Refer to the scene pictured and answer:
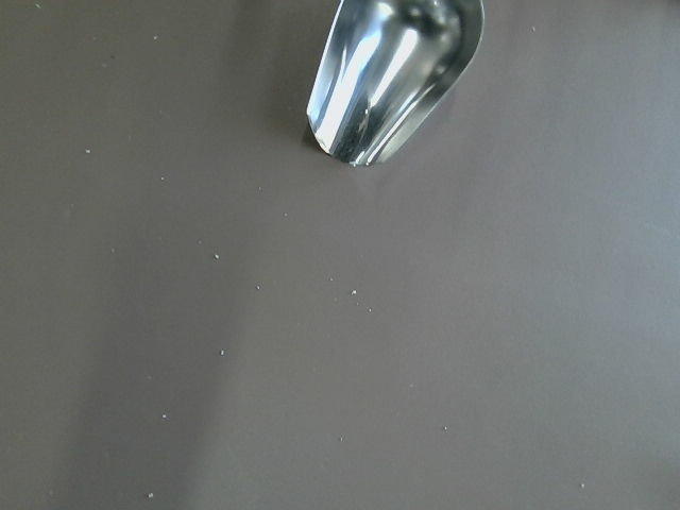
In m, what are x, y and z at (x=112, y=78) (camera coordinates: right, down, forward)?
(-0.165, -0.126, 0.353)

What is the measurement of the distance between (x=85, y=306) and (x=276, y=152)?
0.17 m

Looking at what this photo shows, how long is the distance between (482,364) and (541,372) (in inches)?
1.78

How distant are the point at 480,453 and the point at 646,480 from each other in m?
0.13

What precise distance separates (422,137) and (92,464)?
0.33 m

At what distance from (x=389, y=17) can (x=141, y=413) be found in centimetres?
32.7

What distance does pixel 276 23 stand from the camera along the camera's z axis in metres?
0.36

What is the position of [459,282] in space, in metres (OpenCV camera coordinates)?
(0.088, 0.021, 0.366)

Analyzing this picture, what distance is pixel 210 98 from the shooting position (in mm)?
358

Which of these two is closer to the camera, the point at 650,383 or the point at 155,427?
the point at 155,427

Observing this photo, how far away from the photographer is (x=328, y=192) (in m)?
0.36

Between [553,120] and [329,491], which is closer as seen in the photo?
[329,491]

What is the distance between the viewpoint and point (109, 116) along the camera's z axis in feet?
1.15

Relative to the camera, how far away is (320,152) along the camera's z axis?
1.189 ft

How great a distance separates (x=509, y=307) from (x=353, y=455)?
0.520 feet

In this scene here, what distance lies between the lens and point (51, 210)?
0.35 meters

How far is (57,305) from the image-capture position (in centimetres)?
34.4

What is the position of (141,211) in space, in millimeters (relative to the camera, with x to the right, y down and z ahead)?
(-142, -30, 351)

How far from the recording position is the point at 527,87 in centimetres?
37.5

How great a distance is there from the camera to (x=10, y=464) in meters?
0.34

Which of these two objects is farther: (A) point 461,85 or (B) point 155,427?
(A) point 461,85
